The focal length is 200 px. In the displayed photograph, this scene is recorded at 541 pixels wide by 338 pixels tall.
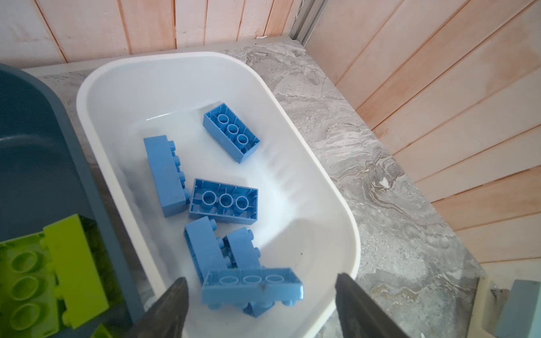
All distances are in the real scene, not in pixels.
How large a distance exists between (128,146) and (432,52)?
0.45 meters

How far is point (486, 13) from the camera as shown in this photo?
28.0 cm

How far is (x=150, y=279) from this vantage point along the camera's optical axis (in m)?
0.11

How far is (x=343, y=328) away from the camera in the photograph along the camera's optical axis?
8.7 cm

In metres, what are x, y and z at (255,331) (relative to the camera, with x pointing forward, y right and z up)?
(0.167, -0.013, -0.131)

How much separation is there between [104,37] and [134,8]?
0.159 ft

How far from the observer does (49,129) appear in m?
0.15

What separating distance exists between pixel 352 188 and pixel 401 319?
0.16 meters

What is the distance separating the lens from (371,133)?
37.7 centimetres

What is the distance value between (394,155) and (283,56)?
30.4cm

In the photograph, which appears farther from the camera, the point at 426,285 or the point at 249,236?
the point at 426,285

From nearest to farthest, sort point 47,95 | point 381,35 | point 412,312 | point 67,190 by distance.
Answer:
1. point 47,95
2. point 67,190
3. point 412,312
4. point 381,35

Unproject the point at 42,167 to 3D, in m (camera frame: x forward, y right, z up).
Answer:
(0.154, -0.188, 0.001)

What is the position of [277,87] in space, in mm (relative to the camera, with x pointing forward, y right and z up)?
(326, 11, 126)

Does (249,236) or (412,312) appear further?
(412,312)

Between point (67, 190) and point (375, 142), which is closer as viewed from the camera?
point (67, 190)

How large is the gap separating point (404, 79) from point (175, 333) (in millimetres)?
459

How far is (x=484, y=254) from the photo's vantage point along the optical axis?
391 millimetres

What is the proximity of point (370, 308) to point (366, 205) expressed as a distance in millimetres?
245

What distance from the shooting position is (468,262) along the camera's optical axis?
33.3 centimetres

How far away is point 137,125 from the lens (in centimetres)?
19.0

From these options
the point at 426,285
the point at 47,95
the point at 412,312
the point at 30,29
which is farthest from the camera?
the point at 426,285

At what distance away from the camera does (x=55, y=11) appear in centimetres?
18.7
